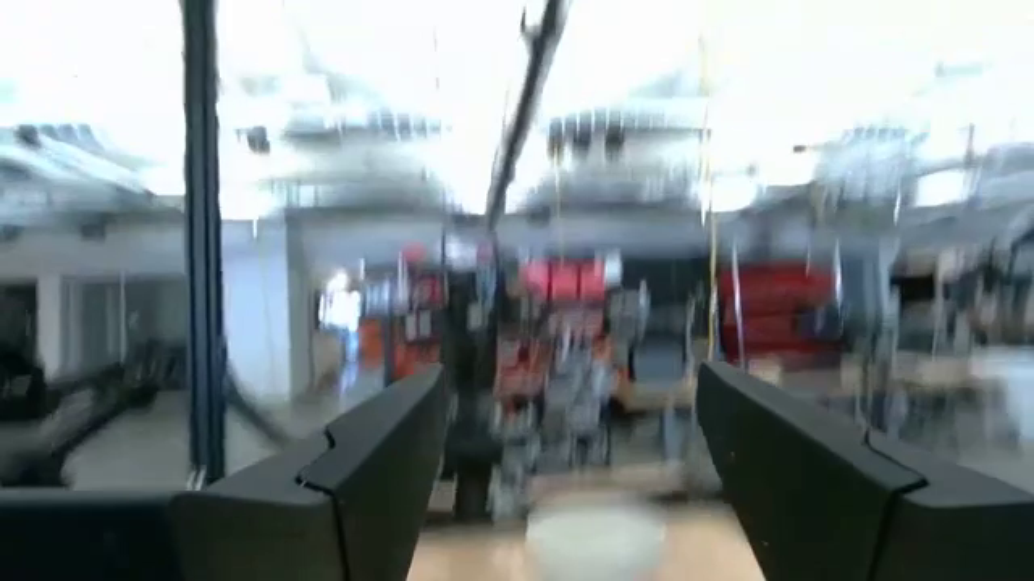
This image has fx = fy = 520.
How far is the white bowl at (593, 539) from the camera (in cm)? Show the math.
Real span ≈ 15.4 cm
Edges: (525, 539), (663, 539)
Span in pixels = 663 - 525 = 138 px
Depth = focal length * real span / span in pixels = 520 * 15.4 / 138 = 58.0 cm
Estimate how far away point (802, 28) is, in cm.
310.3
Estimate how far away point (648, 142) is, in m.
4.064
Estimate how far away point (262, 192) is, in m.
4.464
